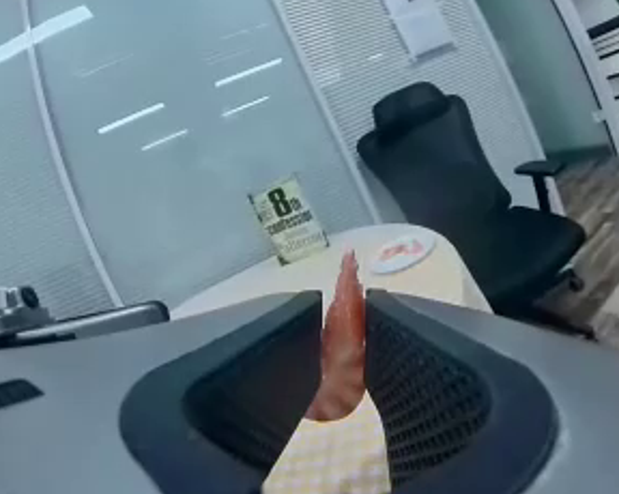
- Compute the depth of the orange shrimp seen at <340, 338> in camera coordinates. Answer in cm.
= 11.8
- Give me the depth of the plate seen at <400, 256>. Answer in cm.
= 68.5
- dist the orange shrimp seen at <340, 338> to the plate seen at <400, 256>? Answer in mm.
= 595
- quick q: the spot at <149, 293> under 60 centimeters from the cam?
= No
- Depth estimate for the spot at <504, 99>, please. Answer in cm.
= 147.5
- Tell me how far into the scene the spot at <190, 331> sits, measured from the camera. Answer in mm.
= 86
